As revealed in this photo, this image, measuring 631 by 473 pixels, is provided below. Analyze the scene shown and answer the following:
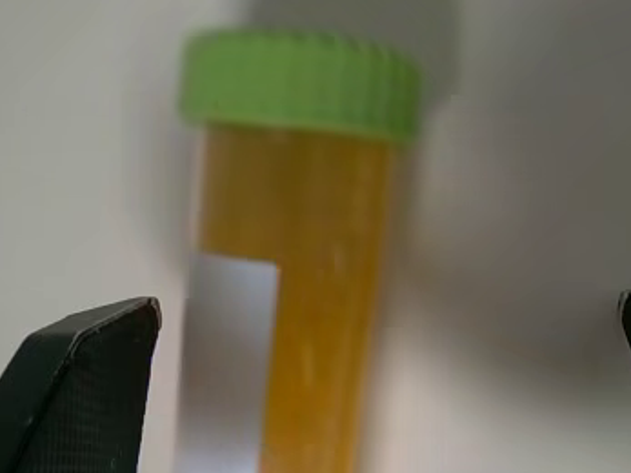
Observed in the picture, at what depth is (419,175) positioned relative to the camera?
11.8 cm

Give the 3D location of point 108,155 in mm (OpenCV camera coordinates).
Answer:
(-36, -14, 129)

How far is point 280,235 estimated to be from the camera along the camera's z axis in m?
0.100

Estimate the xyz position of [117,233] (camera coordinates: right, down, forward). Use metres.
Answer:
(-0.035, 0.000, 0.129)

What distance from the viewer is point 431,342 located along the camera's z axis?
0.392 feet

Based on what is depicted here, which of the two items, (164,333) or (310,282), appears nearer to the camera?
(310,282)

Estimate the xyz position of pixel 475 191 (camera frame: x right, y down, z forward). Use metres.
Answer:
(0.026, -0.007, 0.116)

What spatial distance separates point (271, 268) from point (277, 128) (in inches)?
0.75

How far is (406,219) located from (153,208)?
4.4cm

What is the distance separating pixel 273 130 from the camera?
9.8cm

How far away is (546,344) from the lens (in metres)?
0.115

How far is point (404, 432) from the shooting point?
122mm

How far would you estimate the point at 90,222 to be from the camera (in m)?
0.130

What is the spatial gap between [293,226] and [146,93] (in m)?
0.044

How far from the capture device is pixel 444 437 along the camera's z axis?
0.395 ft

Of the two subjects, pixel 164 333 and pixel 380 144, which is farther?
pixel 164 333

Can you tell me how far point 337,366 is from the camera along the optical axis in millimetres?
105

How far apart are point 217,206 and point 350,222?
1.9cm

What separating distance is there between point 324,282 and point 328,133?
0.021 m

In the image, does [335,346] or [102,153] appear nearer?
[335,346]
